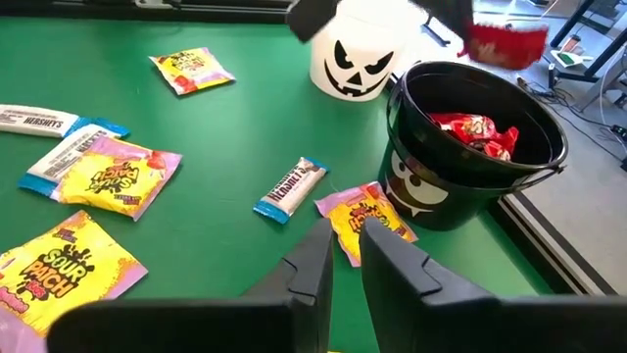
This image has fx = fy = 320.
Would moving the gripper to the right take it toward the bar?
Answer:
no
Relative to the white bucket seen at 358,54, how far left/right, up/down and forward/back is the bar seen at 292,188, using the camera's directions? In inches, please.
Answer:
2.9 inches to the left, 6.3 inches down, 2.9 inches back
